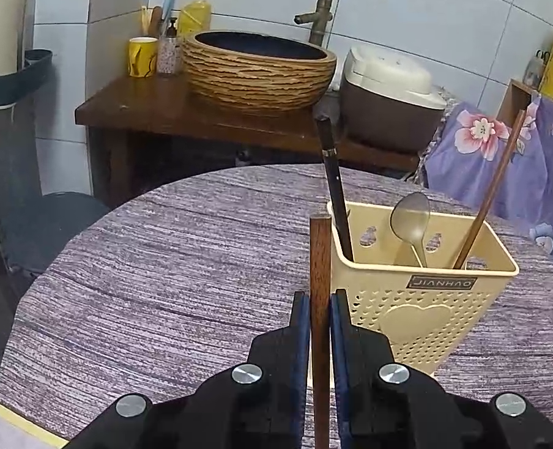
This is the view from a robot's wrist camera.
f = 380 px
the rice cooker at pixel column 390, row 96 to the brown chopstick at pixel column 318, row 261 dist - 67.8 centimetres.
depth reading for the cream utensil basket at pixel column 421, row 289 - 23.6 centimetres.
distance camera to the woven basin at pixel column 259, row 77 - 73.5 centimetres.
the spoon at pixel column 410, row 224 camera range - 26.8 centimetres.
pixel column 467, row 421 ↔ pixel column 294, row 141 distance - 74.5 centimetres.
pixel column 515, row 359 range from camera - 35.1 centimetres.
